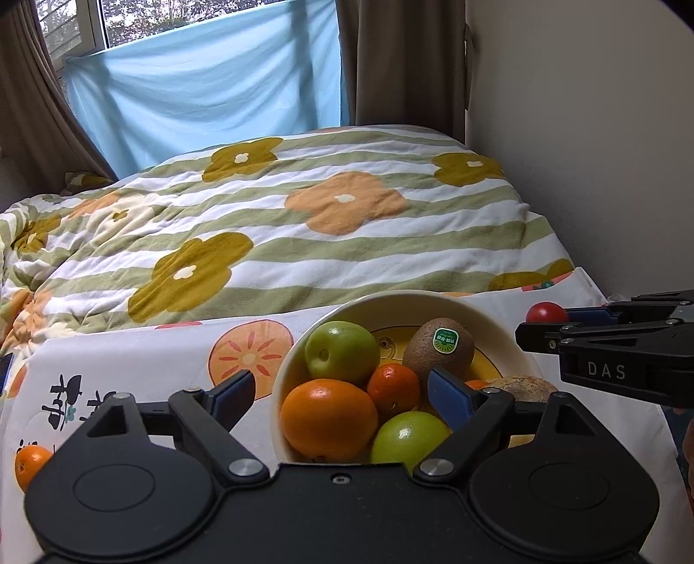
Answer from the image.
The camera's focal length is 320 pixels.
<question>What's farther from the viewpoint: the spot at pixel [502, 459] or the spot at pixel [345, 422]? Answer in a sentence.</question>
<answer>The spot at pixel [345, 422] is further away.</answer>
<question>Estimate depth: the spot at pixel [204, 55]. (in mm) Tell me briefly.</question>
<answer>Roughly 987 millimetres from the viewpoint.</answer>
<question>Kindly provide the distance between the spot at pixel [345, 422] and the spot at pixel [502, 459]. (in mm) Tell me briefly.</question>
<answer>roughly 127 millimetres</answer>
